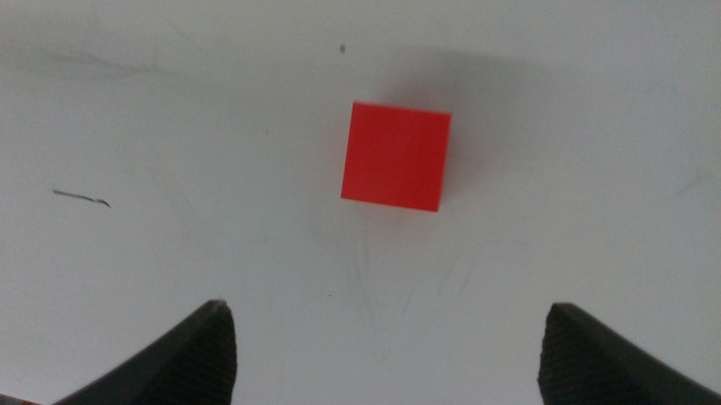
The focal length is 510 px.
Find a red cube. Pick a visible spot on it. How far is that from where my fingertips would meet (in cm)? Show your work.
Where the fingertips would meet: at (384, 342), depth: about 11.9 cm
Red cube: at (397, 155), depth: about 24.9 cm
Forward = object depth - fingertip depth = 24.9 - 11.9 = 13.0 cm
Right of the fingertips: about 1.4 cm
Down from the fingertips: about -5.6 cm
Straight-line distance = sqrt(forward^2 + right^2 + down^2) = sqrt(13.0^2 + 1.4^2 + (-5.6)^2) = 14.2 cm
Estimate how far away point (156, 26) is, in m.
0.313
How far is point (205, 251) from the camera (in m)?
0.312
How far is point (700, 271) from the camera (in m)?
0.282
